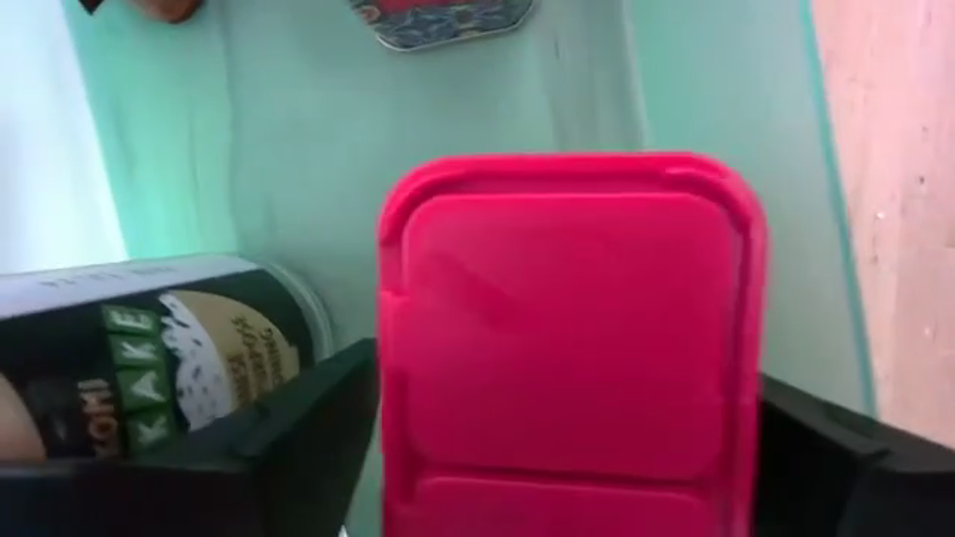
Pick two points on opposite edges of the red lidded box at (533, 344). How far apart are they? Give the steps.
Physical span ~ 5.7 cm
Edges: (379, 344), (758, 344)
Apparent span = 758 - 379 = 379 px
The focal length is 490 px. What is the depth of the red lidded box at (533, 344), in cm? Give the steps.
Distance from the camera = focal length * physical span / apparent span = 490 * 5.7 / 379 = 7.4 cm
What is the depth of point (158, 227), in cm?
15.6
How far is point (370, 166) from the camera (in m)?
0.144
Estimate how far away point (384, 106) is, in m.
0.141
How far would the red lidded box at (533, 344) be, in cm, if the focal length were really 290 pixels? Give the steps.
Distance from the camera = focal length * physical span / apparent span = 290 * 5.7 / 379 = 4.4 cm
